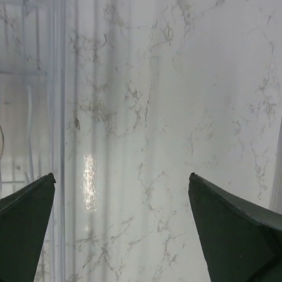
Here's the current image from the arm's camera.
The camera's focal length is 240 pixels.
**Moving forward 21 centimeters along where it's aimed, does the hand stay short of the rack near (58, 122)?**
no

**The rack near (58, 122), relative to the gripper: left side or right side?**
left

